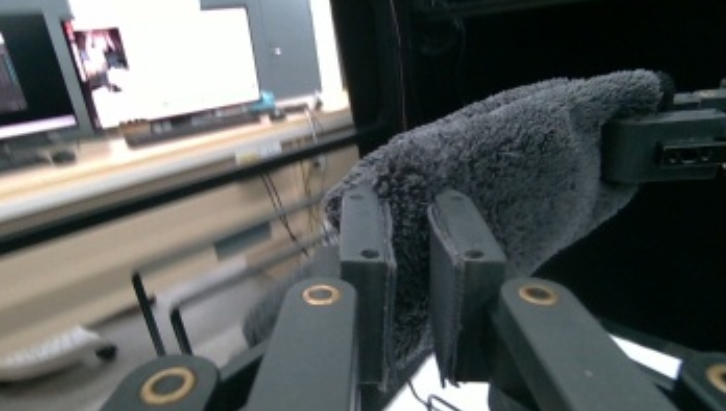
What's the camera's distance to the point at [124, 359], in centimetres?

~159 centimetres.

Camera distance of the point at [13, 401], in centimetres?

~146 centimetres.

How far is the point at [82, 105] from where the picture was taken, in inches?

~57 inches.

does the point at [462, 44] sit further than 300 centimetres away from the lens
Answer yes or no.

No.

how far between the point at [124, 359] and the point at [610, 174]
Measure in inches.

~71 inches.

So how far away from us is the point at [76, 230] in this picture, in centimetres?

~89 centimetres.

